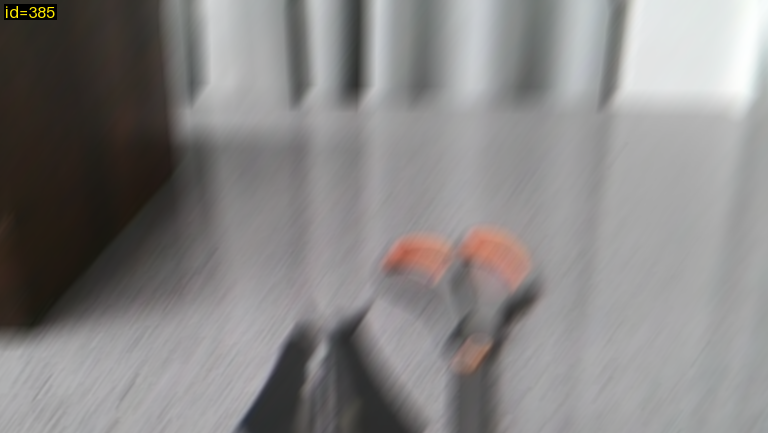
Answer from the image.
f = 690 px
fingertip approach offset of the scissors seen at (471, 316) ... 17.1 cm
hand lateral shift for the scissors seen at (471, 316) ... right 6.9 cm
